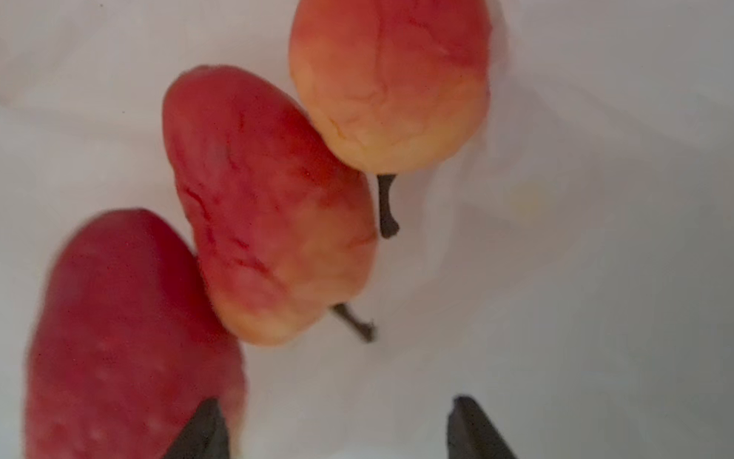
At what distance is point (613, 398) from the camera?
124mm

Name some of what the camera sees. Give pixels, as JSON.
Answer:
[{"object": "bag", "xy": [686, 93]}, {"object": "strawberry", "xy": [124, 370]}]

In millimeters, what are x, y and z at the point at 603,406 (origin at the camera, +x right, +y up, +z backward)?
(53, -36, -126)

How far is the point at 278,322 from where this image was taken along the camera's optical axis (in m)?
0.128

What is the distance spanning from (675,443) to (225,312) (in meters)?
0.103

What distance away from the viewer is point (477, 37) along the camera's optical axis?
111 mm

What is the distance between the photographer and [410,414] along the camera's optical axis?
161mm

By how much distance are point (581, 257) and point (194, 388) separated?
3.93 inches

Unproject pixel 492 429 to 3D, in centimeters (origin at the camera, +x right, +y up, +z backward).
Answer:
(2.0, -3.0, -9.0)

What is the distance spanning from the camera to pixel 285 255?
0.396 feet

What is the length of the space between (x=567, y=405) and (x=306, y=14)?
4.21 inches

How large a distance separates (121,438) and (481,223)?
10.4 cm

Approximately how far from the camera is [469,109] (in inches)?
4.44

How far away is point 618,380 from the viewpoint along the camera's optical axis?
0.124m

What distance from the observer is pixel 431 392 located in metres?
0.156
